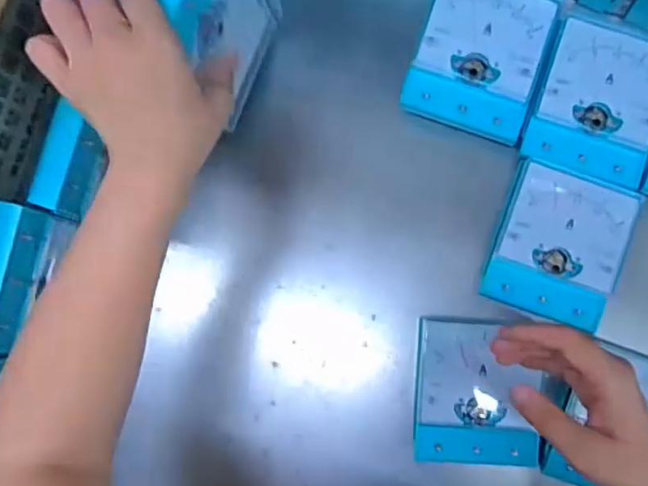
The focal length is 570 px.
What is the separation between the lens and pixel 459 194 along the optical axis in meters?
0.467

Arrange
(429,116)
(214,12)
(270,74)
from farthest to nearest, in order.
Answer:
(270,74), (429,116), (214,12)

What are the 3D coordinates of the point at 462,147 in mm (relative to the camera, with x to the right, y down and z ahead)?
(116, -77, 469)

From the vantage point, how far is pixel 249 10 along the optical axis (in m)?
0.461

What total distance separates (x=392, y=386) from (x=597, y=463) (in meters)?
0.197

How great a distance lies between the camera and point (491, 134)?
0.454m

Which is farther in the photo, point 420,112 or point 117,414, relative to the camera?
point 420,112

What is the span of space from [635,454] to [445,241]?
23.2 cm

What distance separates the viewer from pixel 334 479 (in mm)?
455

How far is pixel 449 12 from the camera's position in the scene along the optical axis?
1.508 feet

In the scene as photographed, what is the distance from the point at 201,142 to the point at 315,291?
15.9 cm

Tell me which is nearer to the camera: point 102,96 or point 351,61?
point 102,96

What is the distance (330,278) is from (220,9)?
0.207 meters

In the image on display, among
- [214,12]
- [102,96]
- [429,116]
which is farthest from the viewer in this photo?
[429,116]

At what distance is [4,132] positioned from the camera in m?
0.455

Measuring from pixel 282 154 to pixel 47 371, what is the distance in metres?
0.266

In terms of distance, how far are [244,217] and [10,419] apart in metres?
0.249

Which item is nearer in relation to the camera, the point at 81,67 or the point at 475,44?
the point at 81,67

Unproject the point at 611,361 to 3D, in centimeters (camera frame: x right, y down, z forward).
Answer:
(15.5, 6.3, 28.1)

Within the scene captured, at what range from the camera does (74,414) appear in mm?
309

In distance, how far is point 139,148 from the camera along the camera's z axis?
35.2cm

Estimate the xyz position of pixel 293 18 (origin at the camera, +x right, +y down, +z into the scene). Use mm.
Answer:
(-20, -182, 509)

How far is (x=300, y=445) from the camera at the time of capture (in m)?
0.463
